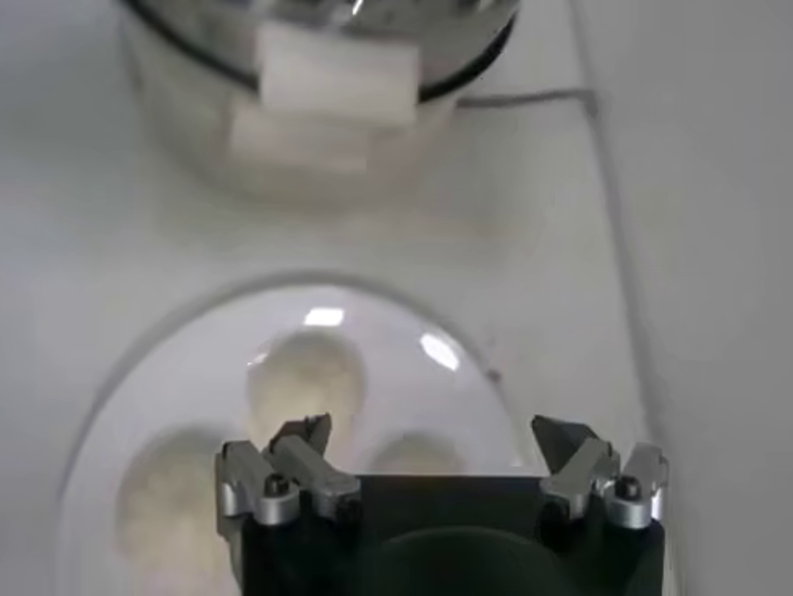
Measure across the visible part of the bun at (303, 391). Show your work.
True size ≈ 8.0 cm
Endpoints: (250, 381), (361, 403)
Apparent size = √((361 - 250)² + (403 - 381)²) = 113 px
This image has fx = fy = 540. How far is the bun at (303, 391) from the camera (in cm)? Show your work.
Distance from the camera = focal length · true size / apparent size = 540 · 8.0 / 113 = 38.2 cm
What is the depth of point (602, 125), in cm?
52.3
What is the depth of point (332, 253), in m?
0.42
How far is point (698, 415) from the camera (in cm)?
44.8
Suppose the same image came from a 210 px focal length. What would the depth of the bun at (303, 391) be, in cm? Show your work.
Distance from the camera = focal length · true size / apparent size = 210 · 8.0 / 113 = 14.9 cm
